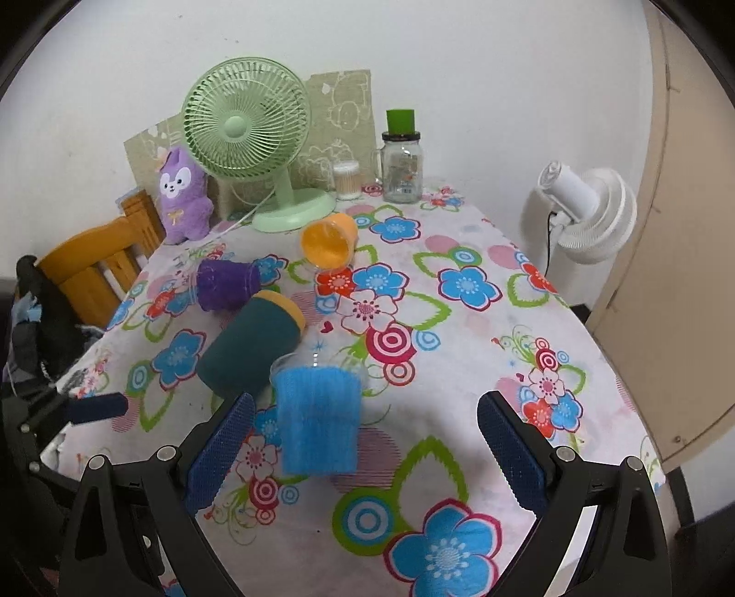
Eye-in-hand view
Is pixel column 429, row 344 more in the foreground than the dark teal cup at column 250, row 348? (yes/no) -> No
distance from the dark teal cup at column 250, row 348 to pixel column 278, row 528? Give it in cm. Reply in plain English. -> About 15.6 cm.
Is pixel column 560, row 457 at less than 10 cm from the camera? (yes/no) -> Yes
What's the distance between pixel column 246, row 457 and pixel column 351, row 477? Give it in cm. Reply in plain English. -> Somewhere around 9.4 cm.
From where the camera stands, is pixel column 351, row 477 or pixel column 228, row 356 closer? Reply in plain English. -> Pixel column 351, row 477 is the nearer one.
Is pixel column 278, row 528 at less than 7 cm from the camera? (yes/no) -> No
